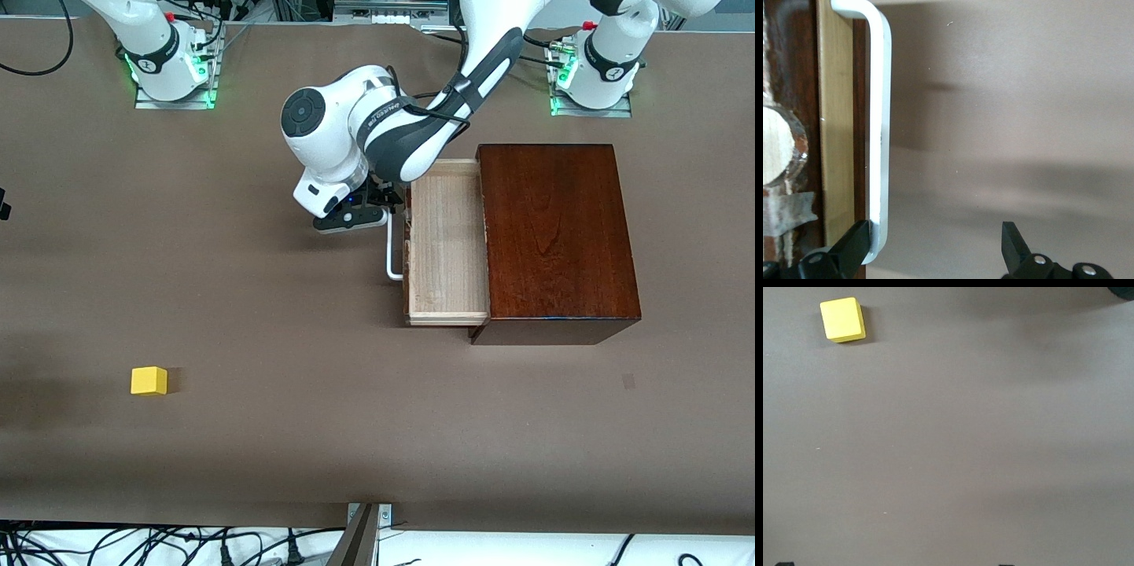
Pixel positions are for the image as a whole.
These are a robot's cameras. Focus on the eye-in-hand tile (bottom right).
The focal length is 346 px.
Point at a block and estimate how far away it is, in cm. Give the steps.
Pixel: (841, 319)
Edges: (823, 324), (863, 317)
Apparent span = √((863 − 823)² + (324 − 317)²) = 41 px
Physical span ≈ 5.5 cm
Depth = focal length × physical span / apparent span = 346 × 5.5 / 41 = 46.4 cm
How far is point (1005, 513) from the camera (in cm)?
57.8
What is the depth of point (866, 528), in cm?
58.6
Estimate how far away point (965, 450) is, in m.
0.558
